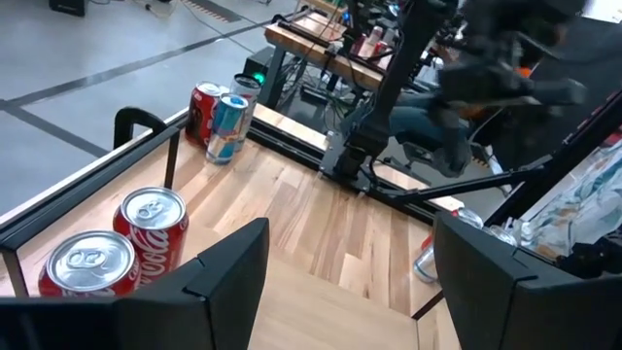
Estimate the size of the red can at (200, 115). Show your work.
Physical size ≈ 13.0 cm
Endpoints: (194, 143), (209, 82)
Size in the image = √((209 - 194)² + (143 - 82)²) = 63 px
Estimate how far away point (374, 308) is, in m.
0.458
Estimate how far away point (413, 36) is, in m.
0.583
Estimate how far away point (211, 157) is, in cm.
63.3
